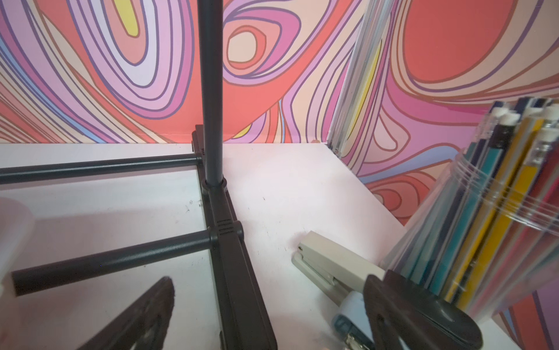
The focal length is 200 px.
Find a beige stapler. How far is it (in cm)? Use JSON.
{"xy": [332, 260], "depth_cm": 19.2}
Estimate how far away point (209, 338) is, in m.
0.166
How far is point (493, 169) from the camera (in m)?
0.123
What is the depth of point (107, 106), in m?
0.391
